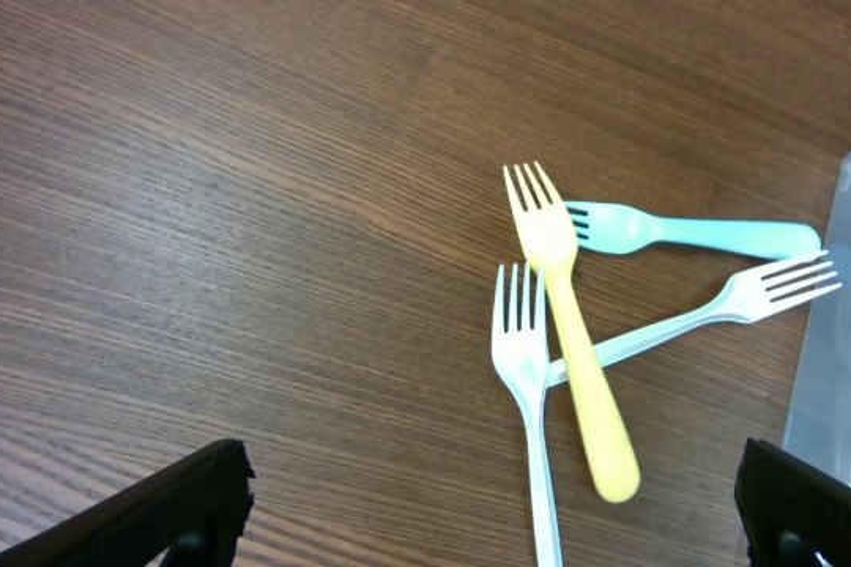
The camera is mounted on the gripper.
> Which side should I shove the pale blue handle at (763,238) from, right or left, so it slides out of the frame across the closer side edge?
left
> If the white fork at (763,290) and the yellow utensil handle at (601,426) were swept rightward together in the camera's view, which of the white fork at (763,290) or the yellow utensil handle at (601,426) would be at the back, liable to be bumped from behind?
the yellow utensil handle
